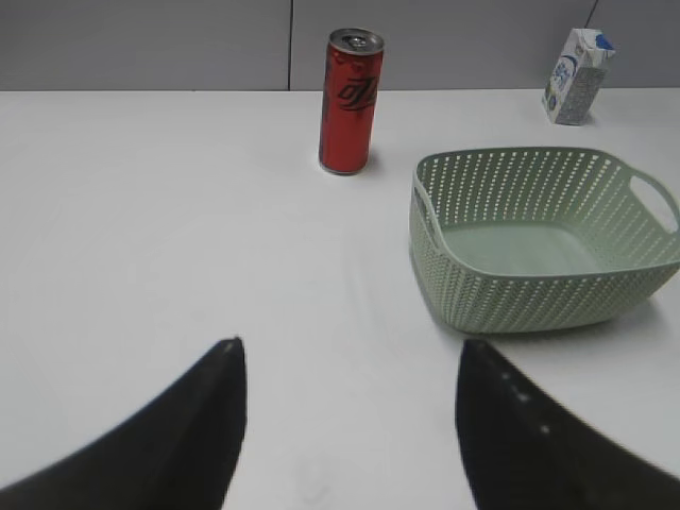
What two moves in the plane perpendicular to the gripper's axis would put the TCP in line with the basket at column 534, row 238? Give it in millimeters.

right: 187 mm; down: 113 mm

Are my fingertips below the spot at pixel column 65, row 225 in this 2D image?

yes

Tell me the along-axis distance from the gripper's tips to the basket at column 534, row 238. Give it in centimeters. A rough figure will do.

38 cm

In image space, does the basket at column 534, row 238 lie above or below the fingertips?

above

